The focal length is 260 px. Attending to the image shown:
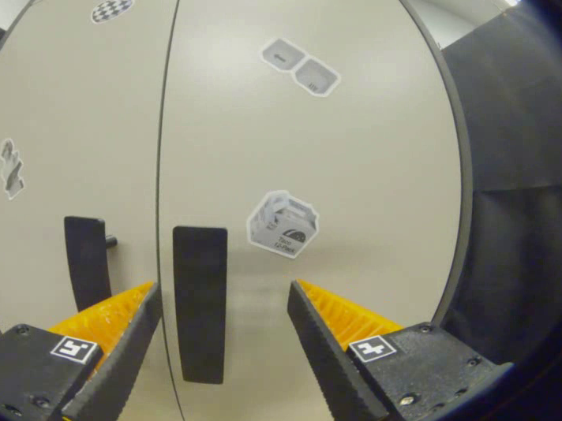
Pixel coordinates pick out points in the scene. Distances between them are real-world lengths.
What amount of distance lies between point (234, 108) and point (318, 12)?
0.144 m

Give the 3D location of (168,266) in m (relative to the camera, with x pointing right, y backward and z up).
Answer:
(-0.077, -0.161, -0.046)

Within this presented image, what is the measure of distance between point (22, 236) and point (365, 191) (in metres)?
0.293

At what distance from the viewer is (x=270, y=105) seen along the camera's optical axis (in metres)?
0.161

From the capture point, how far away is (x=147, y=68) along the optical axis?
0.474 feet

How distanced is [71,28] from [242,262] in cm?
31.1

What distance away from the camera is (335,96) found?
168mm

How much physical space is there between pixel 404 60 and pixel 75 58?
0.306 meters

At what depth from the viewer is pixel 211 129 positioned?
0.157 m

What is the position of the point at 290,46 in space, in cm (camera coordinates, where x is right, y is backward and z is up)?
(1.6, -16.0, 14.3)

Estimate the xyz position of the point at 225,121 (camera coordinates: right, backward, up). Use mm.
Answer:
(-36, -158, 69)

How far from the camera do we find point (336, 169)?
0.564 feet

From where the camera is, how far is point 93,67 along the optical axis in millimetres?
134

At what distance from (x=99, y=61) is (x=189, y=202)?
6.39 inches

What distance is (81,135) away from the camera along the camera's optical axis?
14.0 cm

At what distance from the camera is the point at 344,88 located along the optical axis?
0.553 feet

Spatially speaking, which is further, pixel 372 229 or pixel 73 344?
pixel 372 229

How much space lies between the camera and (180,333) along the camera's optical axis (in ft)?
0.429

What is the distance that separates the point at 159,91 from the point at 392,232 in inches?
8.37

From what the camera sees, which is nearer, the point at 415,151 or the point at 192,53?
the point at 192,53
